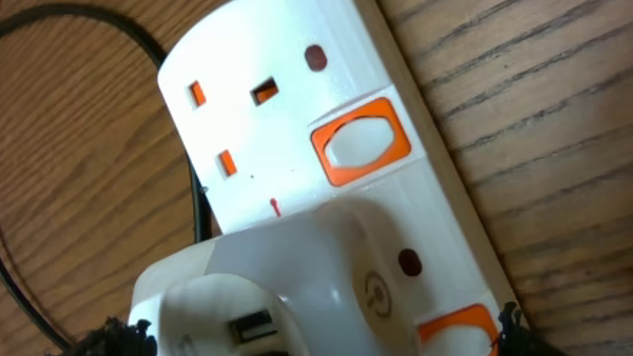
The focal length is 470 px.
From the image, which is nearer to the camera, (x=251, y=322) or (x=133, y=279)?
(x=251, y=322)

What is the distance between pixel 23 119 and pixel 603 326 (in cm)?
25.7

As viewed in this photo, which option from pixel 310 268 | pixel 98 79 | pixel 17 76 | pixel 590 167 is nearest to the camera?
pixel 310 268

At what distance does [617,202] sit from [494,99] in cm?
3.8

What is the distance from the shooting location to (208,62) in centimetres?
13.2

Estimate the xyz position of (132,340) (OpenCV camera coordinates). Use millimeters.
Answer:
(-34, 31, 87)

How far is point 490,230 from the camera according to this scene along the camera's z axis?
0.409 ft

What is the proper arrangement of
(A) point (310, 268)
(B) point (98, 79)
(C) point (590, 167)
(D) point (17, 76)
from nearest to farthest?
(A) point (310, 268) < (C) point (590, 167) < (B) point (98, 79) < (D) point (17, 76)

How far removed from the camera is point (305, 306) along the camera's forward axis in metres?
0.09

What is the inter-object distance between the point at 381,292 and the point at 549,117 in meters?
0.06

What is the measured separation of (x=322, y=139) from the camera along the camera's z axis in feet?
0.39

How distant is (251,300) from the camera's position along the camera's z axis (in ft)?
0.30

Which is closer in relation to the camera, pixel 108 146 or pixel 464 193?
pixel 464 193

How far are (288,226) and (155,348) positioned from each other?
4.1 cm

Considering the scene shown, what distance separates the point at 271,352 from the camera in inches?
3.58

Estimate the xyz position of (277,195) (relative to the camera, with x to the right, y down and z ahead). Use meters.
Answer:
(-0.011, 0.005, 0.127)

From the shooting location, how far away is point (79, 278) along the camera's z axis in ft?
0.76

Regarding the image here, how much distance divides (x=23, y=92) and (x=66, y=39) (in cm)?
4.6

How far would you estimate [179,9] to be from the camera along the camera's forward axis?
169mm

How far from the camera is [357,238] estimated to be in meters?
0.10

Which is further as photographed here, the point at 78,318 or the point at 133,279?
the point at 78,318

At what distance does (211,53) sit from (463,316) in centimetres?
9.6

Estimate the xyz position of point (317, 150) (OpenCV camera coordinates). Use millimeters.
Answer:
(0, -7, 119)
